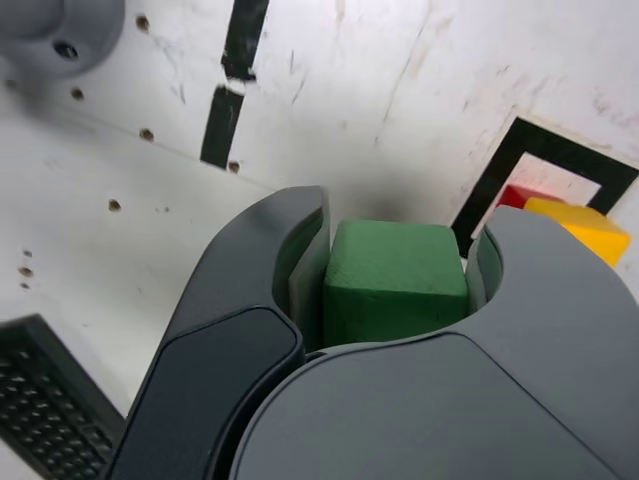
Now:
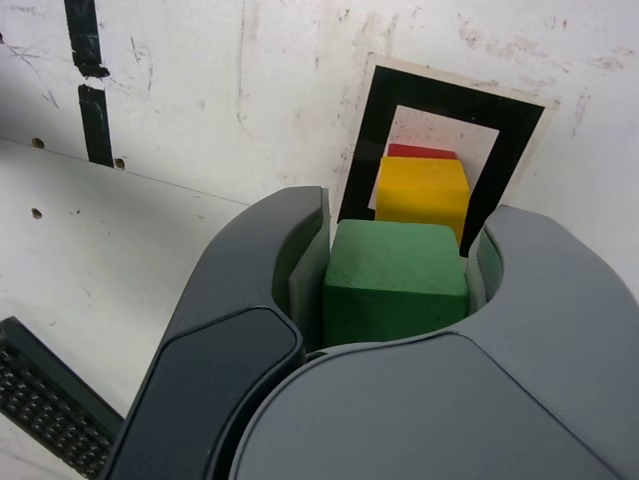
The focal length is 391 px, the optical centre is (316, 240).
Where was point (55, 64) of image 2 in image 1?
[199, 61]
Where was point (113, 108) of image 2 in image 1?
[247, 113]
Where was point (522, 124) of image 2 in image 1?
[620, 183]
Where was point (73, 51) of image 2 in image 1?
[224, 51]
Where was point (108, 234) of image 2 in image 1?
[192, 236]
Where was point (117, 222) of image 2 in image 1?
[207, 225]
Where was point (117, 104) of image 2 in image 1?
[253, 110]
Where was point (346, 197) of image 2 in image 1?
[455, 225]
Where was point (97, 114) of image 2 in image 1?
[227, 116]
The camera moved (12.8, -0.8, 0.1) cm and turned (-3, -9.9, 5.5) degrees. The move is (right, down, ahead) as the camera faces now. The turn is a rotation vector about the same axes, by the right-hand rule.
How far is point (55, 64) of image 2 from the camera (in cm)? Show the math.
In image 1: (199, 61)
Lens distortion: small
Corrected for the turn = (199, 61) rotated by (3, 9.9, -5.5) degrees = (251, 52)
Shift in x = 251 - 55 = 196 px
Pixels from centre = 251 - 316 = -65 px
Depth = (focal length · move right - pixels from centre · move ahead) / shift = (391 · 12.8 - (-65) · 0.1) / 196 = (5004.8 - (-6.5)) / 196 = 5011.3 / 196 = 25.6 cm
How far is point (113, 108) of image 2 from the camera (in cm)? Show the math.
In image 1: (247, 113)
Lens distortion: small
Corrected for the turn = (247, 113) rotated by (3, 9.9, -5.5) degrees = (302, 97)
Shift in x = 302 - 113 = 189 px
Pixels from centre = 302 - 316 = -14 px
Depth = (focal length · move right - pixels from centre · move ahead) / shift = (391 · 12.8 - (-14) · 0.1) / 189 = (5004.8 - (-1.4)) / 189 = 5006.2 / 189 = 26.5 cm
